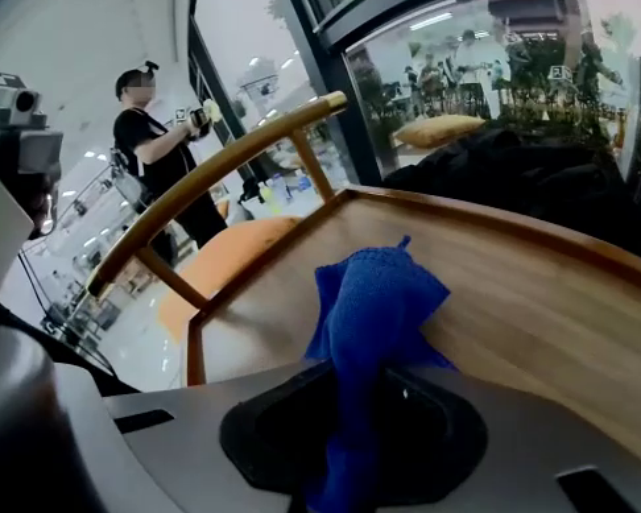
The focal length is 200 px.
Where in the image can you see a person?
[158,157]

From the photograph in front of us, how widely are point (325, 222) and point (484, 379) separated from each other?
233mm

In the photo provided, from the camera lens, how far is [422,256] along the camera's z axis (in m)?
0.14

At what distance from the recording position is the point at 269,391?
66 millimetres

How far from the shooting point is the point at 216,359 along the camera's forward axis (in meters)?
0.18

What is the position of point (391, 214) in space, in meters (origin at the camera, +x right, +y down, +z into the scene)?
(0.075, -0.046, 0.202)

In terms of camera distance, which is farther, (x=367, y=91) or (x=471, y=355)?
(x=367, y=91)

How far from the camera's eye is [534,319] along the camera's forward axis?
0.227ft

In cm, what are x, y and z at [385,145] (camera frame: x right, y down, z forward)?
(26.2, -47.4, 75.0)

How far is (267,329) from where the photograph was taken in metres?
0.17

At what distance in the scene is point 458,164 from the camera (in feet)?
0.81

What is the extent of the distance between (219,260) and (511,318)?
0.67 metres

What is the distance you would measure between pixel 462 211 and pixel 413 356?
122 mm

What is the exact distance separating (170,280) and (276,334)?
0.16m

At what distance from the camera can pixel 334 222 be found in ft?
0.81

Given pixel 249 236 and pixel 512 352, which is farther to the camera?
pixel 249 236

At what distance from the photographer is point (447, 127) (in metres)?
0.89

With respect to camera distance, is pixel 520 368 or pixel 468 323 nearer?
pixel 520 368
